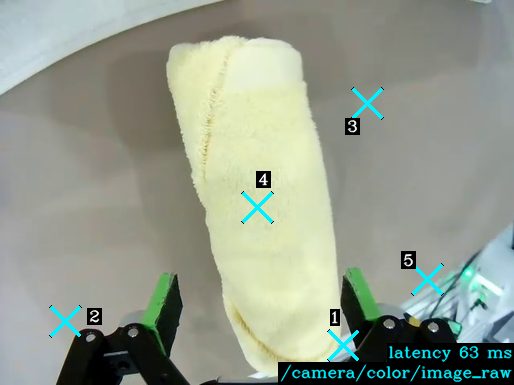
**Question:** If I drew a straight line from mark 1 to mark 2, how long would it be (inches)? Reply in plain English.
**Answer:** Going straight from mark 1 to mark 2 covers 17.4 inches.

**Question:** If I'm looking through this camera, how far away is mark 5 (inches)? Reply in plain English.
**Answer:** Mark 5 lies at roughly 10.9 inches from the camera.

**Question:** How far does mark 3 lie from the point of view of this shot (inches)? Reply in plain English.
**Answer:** From where the picture was taken, mark 3 is about 8.7 inches away.

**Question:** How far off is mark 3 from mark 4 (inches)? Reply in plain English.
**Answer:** Mark 4 and mark 3 are 5.7 inches apart.

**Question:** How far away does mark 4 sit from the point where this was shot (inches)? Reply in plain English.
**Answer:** Mark 4 has a depth from the camera of 5.8 inches.

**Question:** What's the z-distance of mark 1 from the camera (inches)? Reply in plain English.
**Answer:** From where the picture was taken, mark 1 is about 17.9 inches away.

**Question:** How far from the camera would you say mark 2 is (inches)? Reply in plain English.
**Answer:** From the viewpoint of this photo, mark 2 is 7.7 inches away.

